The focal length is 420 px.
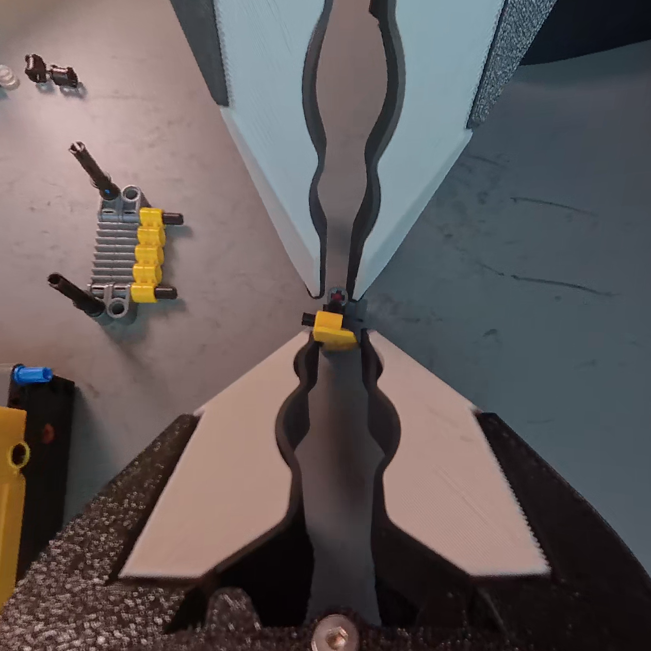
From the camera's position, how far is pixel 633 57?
0.213m

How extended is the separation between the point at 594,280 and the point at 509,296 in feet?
0.125

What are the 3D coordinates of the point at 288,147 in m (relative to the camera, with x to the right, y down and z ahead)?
(-0.009, -0.046, 0.118)

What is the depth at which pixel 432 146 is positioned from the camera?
11.7cm

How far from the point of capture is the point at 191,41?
10.4 centimetres

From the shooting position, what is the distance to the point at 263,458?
8.2cm

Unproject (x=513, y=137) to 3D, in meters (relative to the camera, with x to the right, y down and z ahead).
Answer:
(0.086, -0.083, 0.197)

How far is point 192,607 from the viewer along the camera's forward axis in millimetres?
57

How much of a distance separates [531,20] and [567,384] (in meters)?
0.118

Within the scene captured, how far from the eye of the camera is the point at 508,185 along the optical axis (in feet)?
0.620

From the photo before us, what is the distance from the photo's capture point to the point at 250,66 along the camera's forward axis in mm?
107

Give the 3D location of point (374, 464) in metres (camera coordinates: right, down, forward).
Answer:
(0.019, 0.052, 0.148)

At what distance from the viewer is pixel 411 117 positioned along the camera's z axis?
0.113 metres

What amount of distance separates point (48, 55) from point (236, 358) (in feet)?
0.545

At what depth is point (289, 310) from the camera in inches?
6.66
